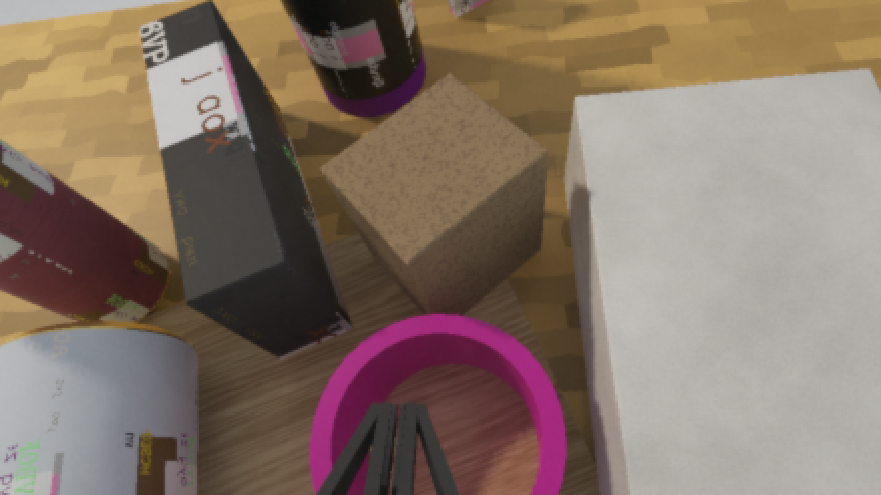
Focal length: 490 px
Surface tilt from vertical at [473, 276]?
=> 0 degrees.
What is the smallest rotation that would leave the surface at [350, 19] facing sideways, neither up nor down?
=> 0 degrees.
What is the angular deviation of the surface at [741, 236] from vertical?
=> 90 degrees.
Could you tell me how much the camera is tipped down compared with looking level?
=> 61 degrees.
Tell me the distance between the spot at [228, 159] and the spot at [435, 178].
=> 0.09 m.
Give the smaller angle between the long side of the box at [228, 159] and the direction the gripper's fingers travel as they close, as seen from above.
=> 68 degrees.
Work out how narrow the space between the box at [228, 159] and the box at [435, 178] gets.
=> 0.02 m.
